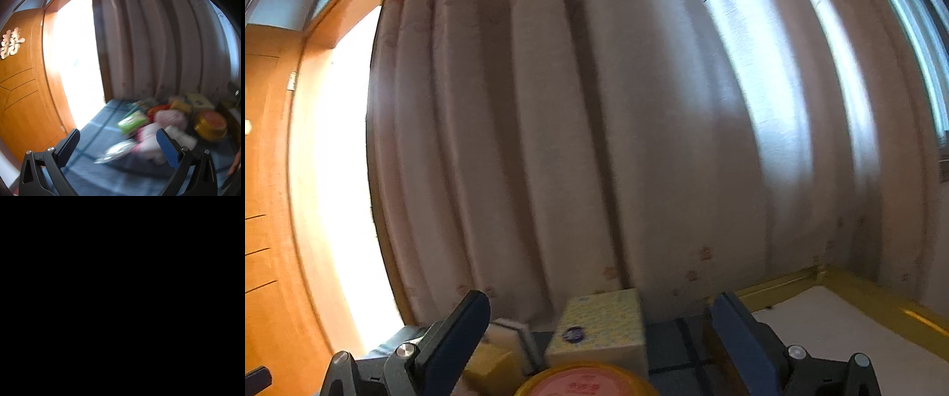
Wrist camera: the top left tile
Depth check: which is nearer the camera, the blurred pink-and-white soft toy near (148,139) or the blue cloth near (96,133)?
That's the blurred pink-and-white soft toy.
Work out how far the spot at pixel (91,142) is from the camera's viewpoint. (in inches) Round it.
The depth is 8in.
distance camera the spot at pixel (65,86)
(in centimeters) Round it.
About 103cm.
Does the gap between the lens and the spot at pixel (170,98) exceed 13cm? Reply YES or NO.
YES
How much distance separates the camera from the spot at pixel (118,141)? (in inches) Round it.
That's 8in.
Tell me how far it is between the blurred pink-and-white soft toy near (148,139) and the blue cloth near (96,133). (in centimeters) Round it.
It comes to 14cm.
